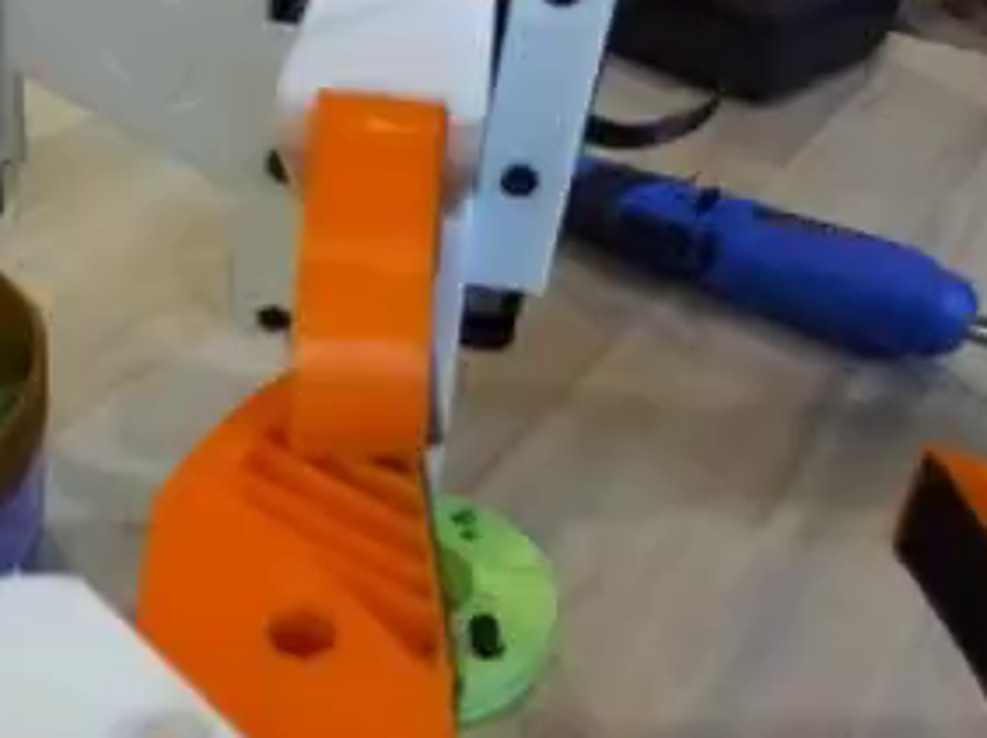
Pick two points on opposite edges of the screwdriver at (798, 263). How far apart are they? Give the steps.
Physical size ≈ 4.4 cm
Endpoints: (779, 321), (812, 221)
Size in pixels = √((812 - 779)² + (321 - 221)²) = 105 px
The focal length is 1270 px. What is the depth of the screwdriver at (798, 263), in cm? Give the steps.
Depth = focal length × physical size / size in pixels = 1270 × 4.4 / 105 = 53.2 cm
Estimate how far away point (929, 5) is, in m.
1.454
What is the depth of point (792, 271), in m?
0.532
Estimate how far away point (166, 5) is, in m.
0.283
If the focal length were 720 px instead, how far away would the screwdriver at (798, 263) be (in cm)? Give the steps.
Depth = focal length × physical size / size in pixels = 720 × 4.4 / 105 = 30.2 cm
